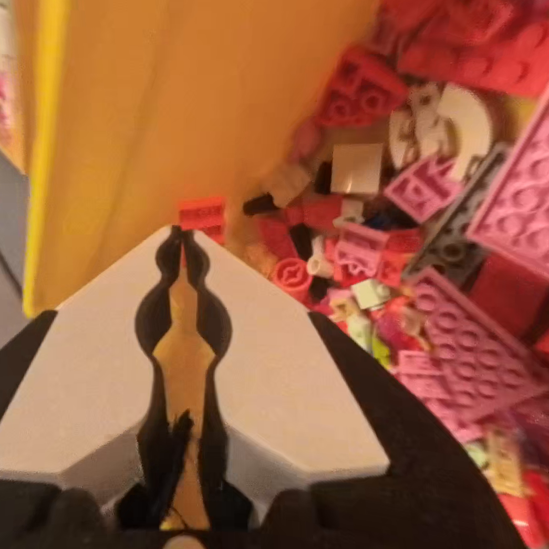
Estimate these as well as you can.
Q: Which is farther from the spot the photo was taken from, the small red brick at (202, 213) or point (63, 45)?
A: the small red brick at (202, 213)
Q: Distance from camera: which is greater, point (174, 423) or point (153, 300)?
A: point (174, 423)
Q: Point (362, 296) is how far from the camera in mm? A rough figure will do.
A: 166 mm
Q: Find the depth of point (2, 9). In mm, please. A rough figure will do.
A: 145 mm
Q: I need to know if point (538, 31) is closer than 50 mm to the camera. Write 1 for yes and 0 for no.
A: 0
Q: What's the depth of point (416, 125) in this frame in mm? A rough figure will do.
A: 141 mm
